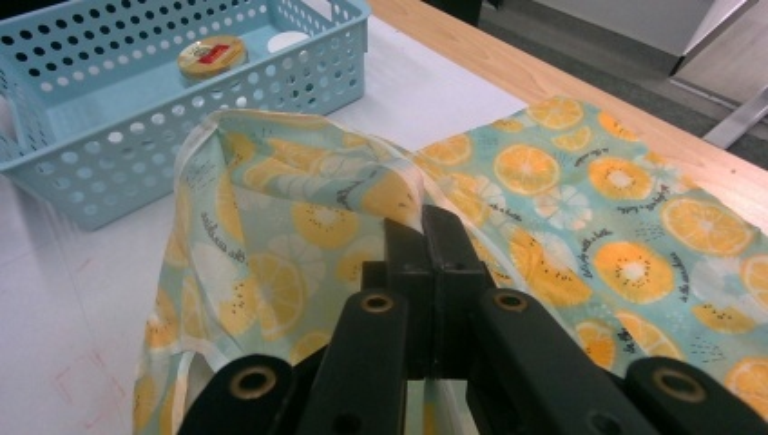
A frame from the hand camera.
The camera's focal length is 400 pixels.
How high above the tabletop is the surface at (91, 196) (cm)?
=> Its height is 3.6 centimeters.
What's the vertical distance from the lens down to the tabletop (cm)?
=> The camera is at 24.7 centimeters.
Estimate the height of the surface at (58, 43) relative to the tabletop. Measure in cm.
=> Its height is 5.7 centimeters.
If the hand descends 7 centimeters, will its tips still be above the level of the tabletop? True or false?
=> True.
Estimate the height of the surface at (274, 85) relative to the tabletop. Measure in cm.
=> Its height is 6.5 centimeters.
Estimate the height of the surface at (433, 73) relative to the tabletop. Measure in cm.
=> It's 1.7 centimeters up.
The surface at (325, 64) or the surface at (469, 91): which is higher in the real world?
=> It's the surface at (325, 64).
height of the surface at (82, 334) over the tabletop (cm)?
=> Its height is 0.0 centimeters.
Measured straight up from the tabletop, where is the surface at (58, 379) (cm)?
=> Its height is 0.0 centimeters.
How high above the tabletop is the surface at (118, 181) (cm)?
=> Its height is 3.9 centimeters.
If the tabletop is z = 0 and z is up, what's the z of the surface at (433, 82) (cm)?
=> Its height is 1.7 centimeters.
